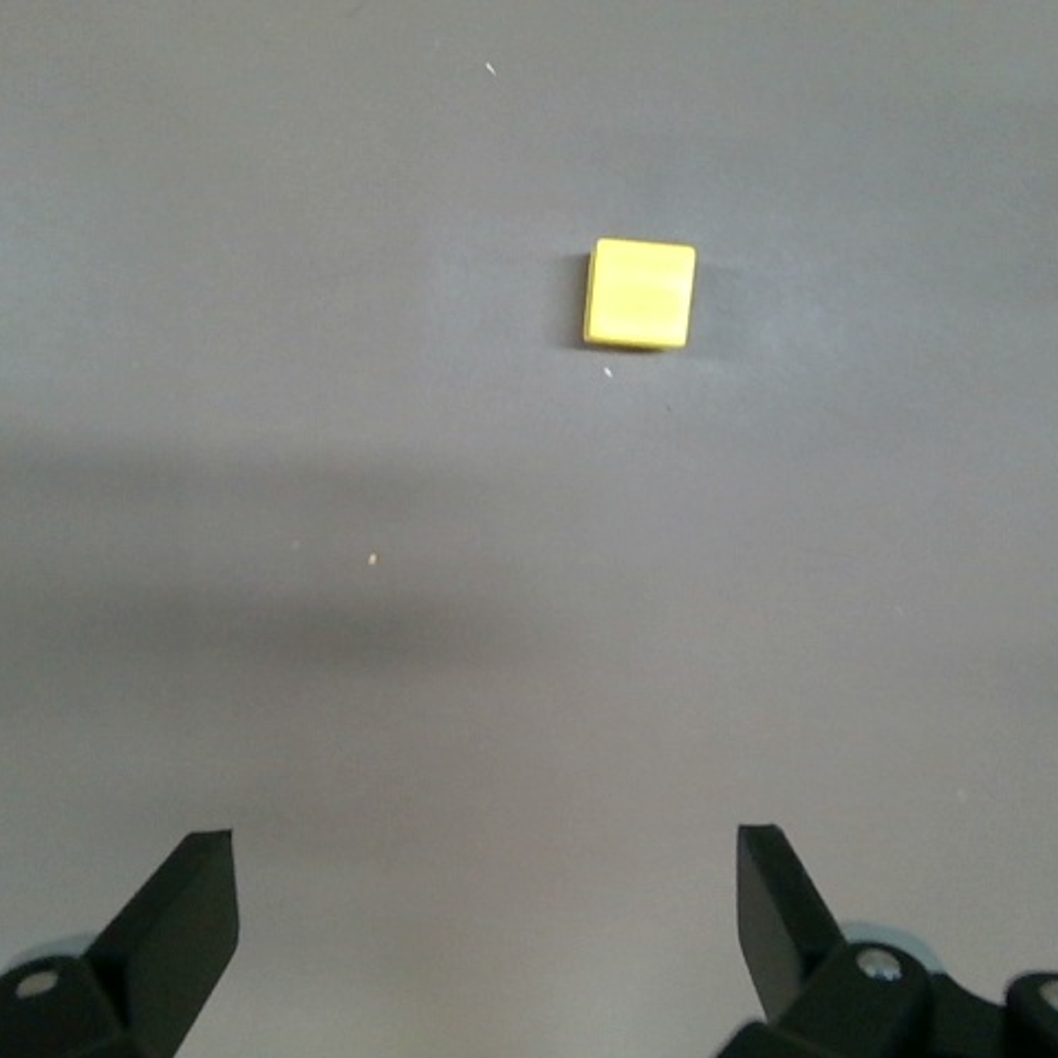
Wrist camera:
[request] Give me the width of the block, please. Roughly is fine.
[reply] 56 millimeters.
